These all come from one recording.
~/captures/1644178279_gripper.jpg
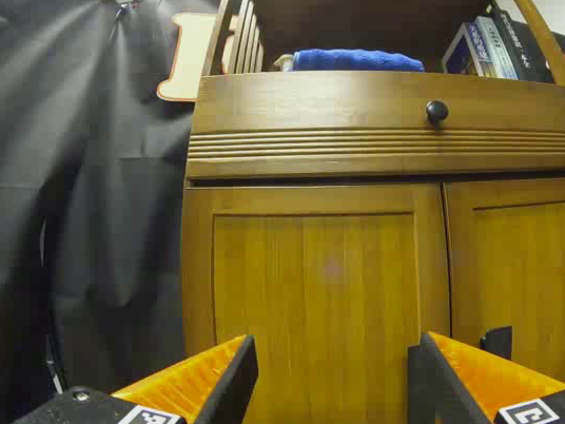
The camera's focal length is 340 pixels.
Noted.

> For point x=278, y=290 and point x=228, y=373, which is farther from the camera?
point x=278, y=290
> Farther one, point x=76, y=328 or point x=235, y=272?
point x=76, y=328
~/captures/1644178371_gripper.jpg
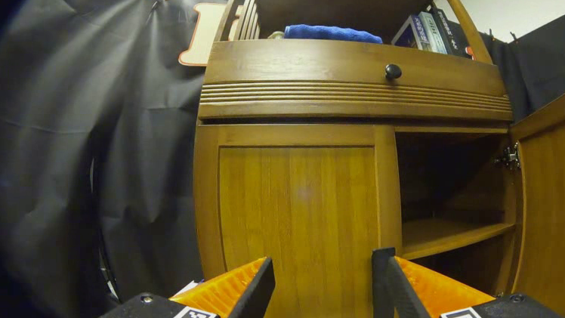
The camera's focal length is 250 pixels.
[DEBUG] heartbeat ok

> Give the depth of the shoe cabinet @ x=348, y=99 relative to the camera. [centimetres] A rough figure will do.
30 cm
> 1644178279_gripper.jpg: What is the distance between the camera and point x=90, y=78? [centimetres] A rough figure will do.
66 cm
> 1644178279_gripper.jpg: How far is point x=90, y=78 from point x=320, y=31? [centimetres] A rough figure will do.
58 cm
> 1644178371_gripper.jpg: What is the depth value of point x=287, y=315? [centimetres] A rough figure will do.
27 cm
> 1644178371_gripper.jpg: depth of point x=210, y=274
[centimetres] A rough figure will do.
27 cm
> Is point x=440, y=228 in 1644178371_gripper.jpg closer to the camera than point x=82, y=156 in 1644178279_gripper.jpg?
yes
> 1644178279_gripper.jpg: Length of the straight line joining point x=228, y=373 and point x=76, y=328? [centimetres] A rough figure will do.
64 cm
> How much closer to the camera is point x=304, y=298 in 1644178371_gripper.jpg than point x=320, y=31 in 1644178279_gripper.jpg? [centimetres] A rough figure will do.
42 cm
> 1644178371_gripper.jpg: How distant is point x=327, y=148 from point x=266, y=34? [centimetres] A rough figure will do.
64 cm
